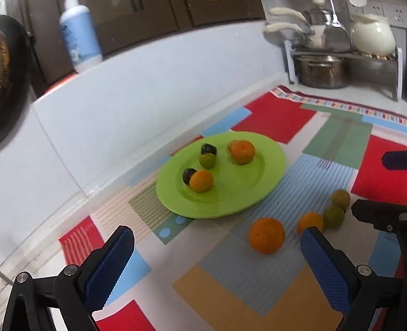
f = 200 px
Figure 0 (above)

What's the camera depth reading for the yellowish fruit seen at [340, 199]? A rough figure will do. The distance between the lens and the yellowish fruit seen at [340, 199] is 20 centimetres.
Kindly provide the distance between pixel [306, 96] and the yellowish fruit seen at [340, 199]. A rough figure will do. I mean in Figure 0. Taking depth into account, pixel [306, 96] and the yellowish fruit seen at [340, 199] are 43 centimetres apart.
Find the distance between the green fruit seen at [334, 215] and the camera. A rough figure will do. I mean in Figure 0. The distance between the lens and the green fruit seen at [334, 215] is 19 centimetres.
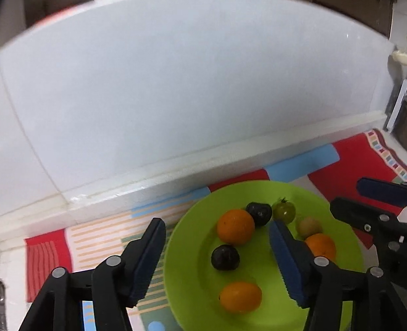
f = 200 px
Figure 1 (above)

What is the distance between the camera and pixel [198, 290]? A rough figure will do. Pixel [198, 290] sits 17 centimetres from the camera.
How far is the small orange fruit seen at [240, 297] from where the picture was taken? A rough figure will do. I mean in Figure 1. Relative to the camera, the small orange fruit seen at [240, 297] sits at a depth of 14 centimetres.
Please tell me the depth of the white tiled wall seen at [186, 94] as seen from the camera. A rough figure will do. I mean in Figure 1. The distance between the lens and the white tiled wall seen at [186, 94] is 20 centimetres.
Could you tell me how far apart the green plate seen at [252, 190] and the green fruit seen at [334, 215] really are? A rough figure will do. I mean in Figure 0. Measured point to point, the green plate seen at [252, 190] and the green fruit seen at [334, 215] are 12 centimetres apart.
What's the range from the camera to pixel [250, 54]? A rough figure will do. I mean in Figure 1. From where the picture was taken, pixel [250, 54] is about 19 centimetres away.
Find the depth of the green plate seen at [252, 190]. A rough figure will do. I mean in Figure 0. Measured from the camera, the green plate seen at [252, 190] is 27 centimetres away.
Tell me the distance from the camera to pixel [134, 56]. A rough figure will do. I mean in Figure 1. From the lens, pixel [134, 56] is about 15 centimetres away.
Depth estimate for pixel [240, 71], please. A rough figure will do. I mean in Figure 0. The image puts pixel [240, 71] at a depth of 51 centimetres.
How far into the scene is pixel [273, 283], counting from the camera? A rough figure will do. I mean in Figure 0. Seen from the camera, pixel [273, 283] lies at a depth of 17 centimetres.
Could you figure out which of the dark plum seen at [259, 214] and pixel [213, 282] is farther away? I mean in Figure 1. Between pixel [213, 282] and the dark plum seen at [259, 214], the one that lies farther from the camera is the dark plum seen at [259, 214].
